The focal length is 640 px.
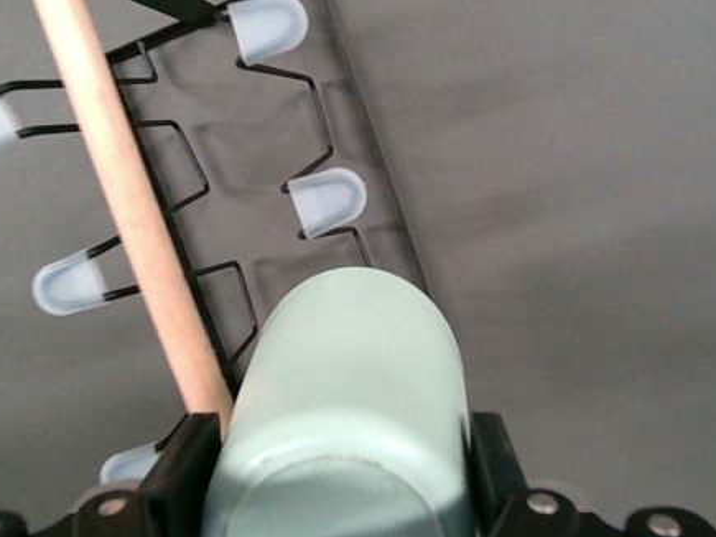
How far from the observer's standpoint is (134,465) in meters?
0.24

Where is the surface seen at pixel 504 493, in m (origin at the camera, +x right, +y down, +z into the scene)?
(0.028, 0.042, 0.122)

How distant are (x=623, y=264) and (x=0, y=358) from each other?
380 mm

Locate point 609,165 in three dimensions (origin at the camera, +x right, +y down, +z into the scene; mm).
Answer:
(143, -58, 355)

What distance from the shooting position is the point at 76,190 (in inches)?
14.73

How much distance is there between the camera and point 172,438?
0.484 ft

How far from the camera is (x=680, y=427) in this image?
385 millimetres

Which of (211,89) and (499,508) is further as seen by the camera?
(211,89)

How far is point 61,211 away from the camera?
0.38 meters

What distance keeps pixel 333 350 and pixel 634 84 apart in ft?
0.91

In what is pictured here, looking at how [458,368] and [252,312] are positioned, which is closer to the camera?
[458,368]

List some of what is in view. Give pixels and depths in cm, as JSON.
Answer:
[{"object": "green cup", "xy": [343, 422], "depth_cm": 12.6}, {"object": "rod", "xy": [116, 160], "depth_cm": 19.2}]

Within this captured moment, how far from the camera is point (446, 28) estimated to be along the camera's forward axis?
1.127 ft

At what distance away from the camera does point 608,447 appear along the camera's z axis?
390 mm

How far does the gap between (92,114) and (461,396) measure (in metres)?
0.14

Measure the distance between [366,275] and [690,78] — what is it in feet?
0.82

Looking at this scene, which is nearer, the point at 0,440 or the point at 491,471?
the point at 491,471

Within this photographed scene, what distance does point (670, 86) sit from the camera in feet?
1.13
